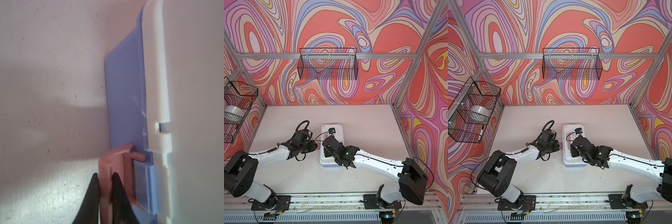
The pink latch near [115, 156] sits 0.8 in from the gripper's fingertips.
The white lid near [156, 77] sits 3.1 in from the gripper's fingertips.
